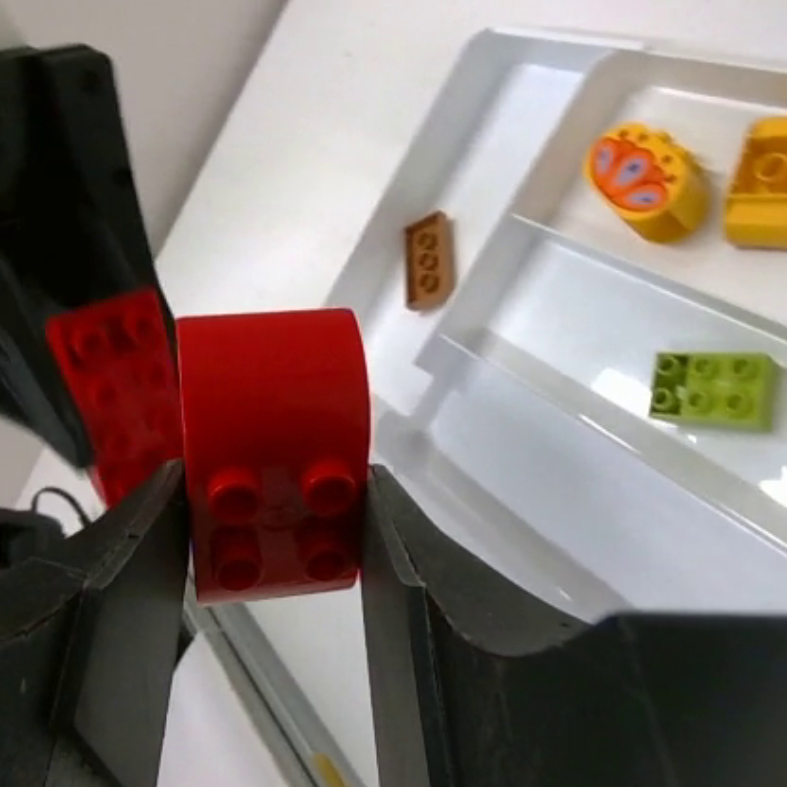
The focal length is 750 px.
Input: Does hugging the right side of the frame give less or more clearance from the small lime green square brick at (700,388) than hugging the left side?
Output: less
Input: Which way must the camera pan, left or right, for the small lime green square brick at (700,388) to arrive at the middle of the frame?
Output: right
